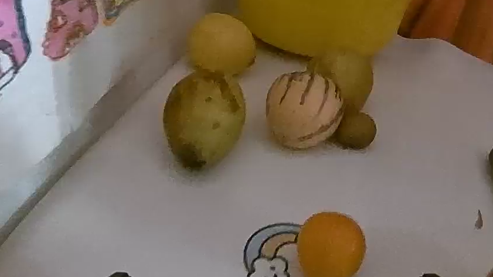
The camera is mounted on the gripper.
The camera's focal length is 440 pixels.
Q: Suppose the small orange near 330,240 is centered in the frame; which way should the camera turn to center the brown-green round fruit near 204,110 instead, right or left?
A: left
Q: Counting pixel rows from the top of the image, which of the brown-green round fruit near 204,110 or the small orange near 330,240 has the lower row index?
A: the brown-green round fruit
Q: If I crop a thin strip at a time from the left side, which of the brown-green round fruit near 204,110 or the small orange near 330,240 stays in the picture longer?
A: the small orange
